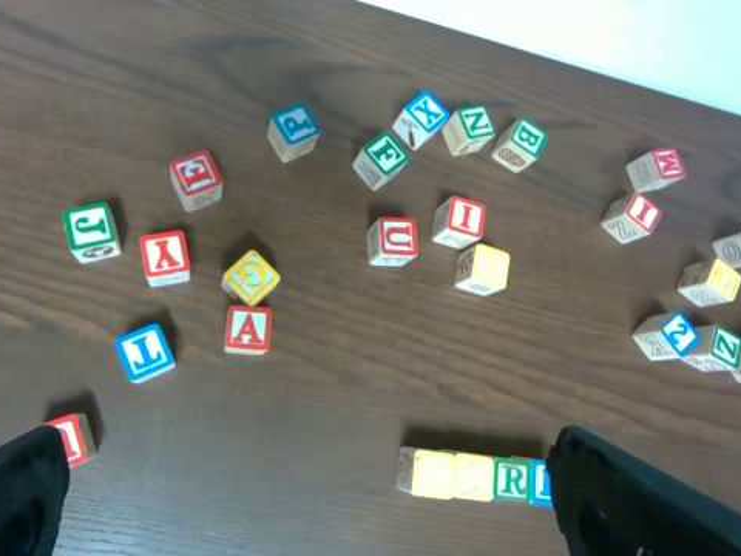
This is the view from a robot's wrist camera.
Considering only the image's vertical axis, to reach the plain yellow-faced cube at pixel [474, 465], which way does the blue block at pixel [141, 346] need to move? Answer: Down.
Left or right: which way does the plain yellow-faced cube at pixel [474, 465] travel to reach the blue block at pixel [141, 346] in this shot? Answer: Left.
From this view, does the blue block at pixel [141, 346] appear narrower than 0.01 metres? Return a boolean. Answer: False
